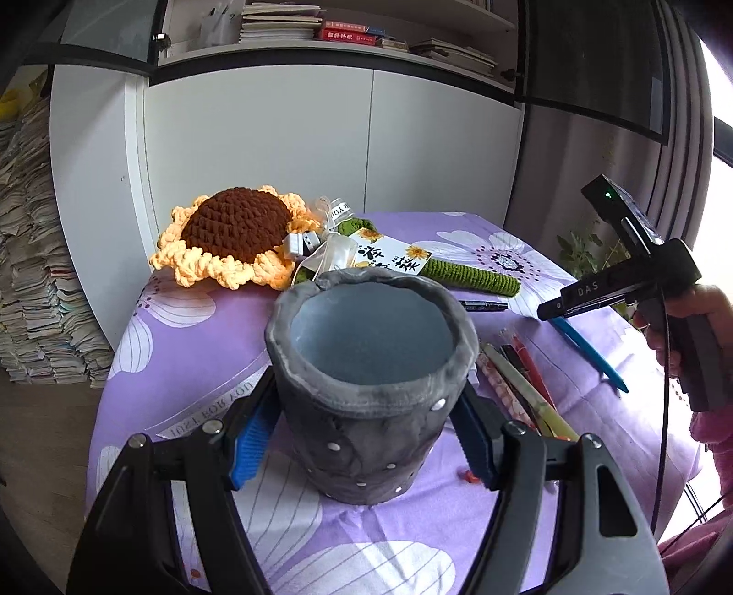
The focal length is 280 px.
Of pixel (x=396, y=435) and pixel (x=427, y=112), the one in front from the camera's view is pixel (x=396, y=435).
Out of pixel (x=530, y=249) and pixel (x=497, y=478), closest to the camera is pixel (x=497, y=478).
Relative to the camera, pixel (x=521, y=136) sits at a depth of 74.0 centimeters.
